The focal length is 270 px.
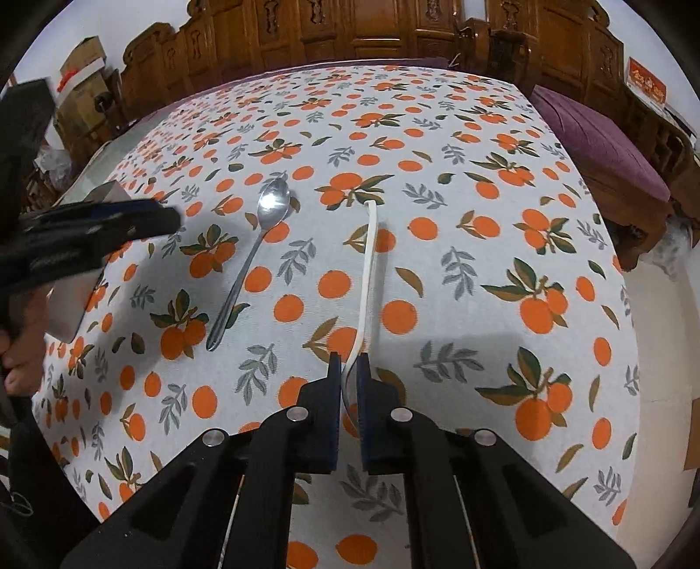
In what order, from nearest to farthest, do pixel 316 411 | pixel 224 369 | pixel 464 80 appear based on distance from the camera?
1. pixel 316 411
2. pixel 224 369
3. pixel 464 80

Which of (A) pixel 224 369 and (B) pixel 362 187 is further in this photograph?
(B) pixel 362 187

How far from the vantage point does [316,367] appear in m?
0.147

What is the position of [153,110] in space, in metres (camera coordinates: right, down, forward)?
(-1.286, -1.216, 1.099)

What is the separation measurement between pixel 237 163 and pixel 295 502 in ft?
1.031

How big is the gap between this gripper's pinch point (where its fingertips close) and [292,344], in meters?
0.043

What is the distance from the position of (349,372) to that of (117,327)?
0.219 metres

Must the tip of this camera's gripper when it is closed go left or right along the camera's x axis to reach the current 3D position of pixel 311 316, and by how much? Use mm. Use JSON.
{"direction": "left", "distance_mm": 23}

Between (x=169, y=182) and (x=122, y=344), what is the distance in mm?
225

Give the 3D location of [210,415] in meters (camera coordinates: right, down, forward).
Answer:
(-0.085, 0.074, 0.138)

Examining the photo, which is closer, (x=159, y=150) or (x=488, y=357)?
(x=488, y=357)

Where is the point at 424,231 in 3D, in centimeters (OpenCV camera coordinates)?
(5.4, -4.5, 18.2)

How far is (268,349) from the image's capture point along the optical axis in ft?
0.508

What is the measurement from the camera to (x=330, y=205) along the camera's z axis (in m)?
0.206

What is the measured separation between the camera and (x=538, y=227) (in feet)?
0.570

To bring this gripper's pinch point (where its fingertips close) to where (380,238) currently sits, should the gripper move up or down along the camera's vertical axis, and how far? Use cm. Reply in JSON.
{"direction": "up", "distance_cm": 7.6}

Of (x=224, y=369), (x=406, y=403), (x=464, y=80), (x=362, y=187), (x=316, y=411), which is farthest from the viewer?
(x=464, y=80)

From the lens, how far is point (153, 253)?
8.44 inches

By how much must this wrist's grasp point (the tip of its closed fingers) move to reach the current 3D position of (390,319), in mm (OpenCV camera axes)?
(23, -23, 26)

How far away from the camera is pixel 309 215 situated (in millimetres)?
203

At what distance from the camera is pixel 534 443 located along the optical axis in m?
0.107

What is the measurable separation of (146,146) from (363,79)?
18.76 inches

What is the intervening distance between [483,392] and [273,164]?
0.268m

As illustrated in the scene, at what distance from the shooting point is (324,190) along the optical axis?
21.5cm

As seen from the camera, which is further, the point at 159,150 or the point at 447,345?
the point at 159,150

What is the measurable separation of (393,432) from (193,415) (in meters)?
0.136

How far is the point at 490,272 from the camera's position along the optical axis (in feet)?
0.527
